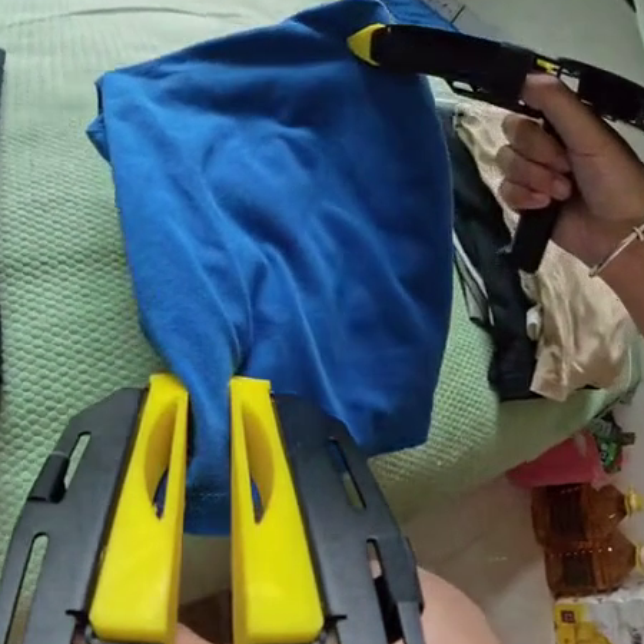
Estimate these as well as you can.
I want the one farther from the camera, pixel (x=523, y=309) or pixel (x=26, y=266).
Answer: pixel (x=523, y=309)
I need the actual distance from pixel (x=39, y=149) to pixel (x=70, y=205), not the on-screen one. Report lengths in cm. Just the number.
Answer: 9.5
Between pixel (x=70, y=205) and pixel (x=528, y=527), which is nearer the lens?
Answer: pixel (x=70, y=205)
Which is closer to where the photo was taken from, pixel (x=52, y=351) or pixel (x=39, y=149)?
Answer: pixel (x=52, y=351)
